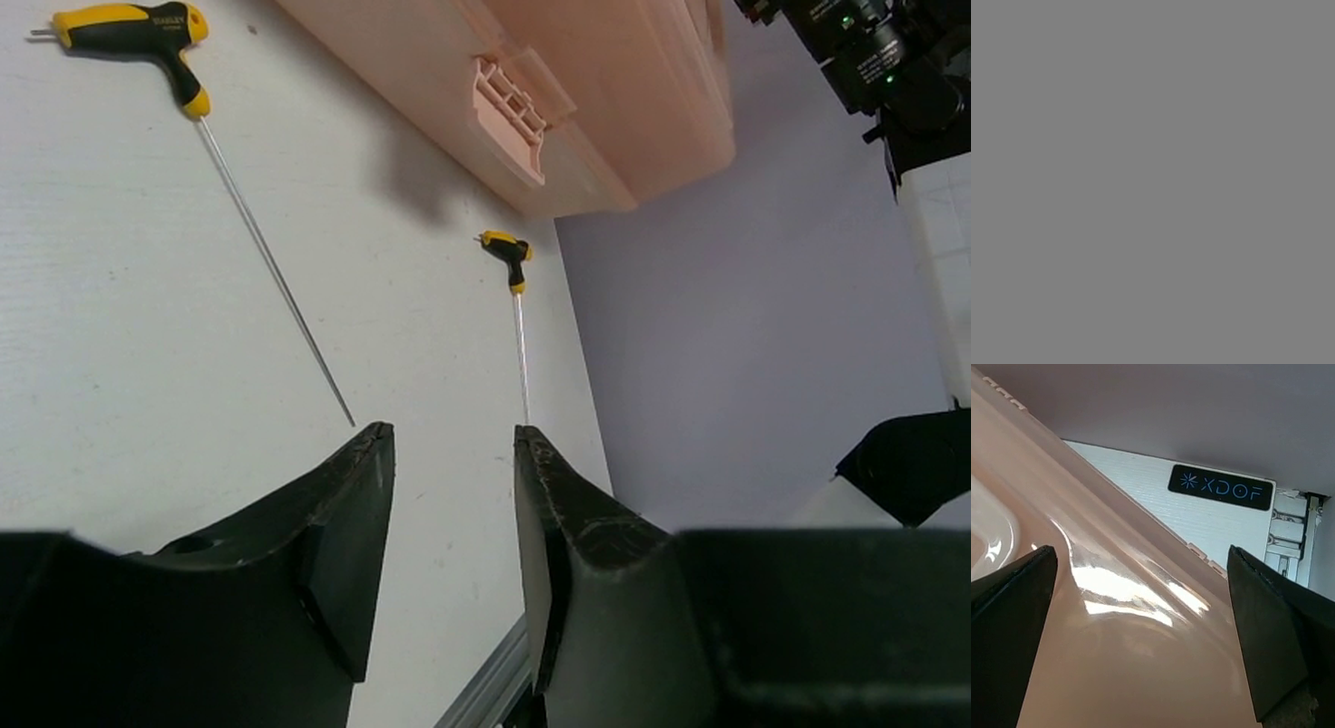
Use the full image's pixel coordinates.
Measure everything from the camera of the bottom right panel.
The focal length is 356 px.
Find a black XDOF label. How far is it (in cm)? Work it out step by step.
Location: (1221, 486)
Opposite edges: (1170, 477), (1270, 496)
Span in the image = sqrt((1270 - 1170)**2 + (496 - 477)**2) = 102 px
Physical span ~ 10.9 cm
Depth = focal length * physical span / span in the image = 356 * 10.9 / 102 = 38.0 cm
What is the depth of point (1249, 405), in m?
0.279
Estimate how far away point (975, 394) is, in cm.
18.4
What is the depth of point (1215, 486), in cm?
38.5
